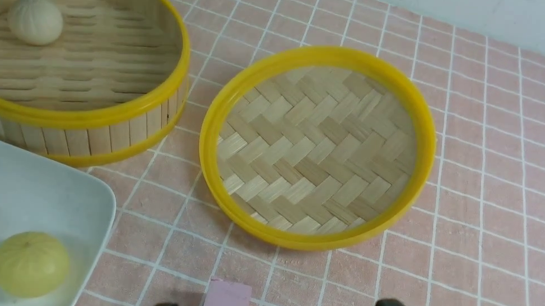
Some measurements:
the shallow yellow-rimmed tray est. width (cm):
22.5
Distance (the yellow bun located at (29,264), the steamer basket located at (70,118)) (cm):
13.2
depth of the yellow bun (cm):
38.0
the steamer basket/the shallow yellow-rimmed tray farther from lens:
shallow yellow-rimmed tray
